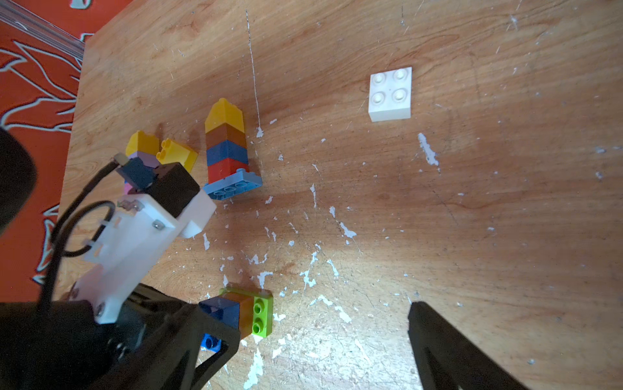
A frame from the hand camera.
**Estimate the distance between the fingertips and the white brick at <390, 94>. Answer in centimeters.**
16.2

